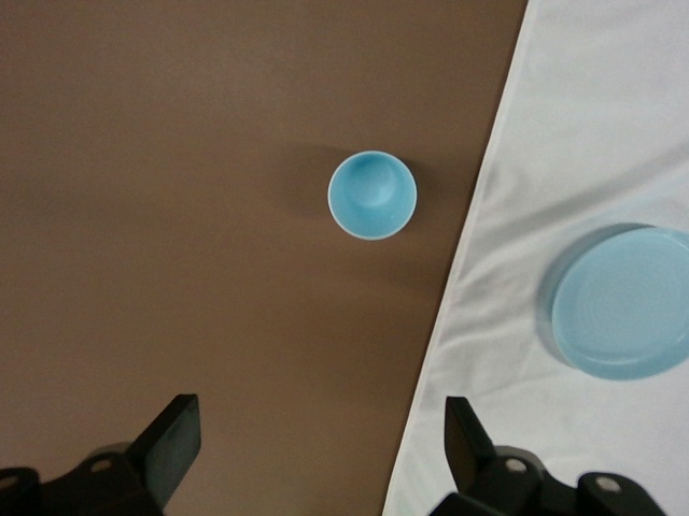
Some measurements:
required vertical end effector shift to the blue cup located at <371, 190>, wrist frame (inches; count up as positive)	+4.4
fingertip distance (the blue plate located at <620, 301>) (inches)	17.4
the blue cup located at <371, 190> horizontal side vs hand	right
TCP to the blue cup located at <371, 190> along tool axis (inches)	10.5
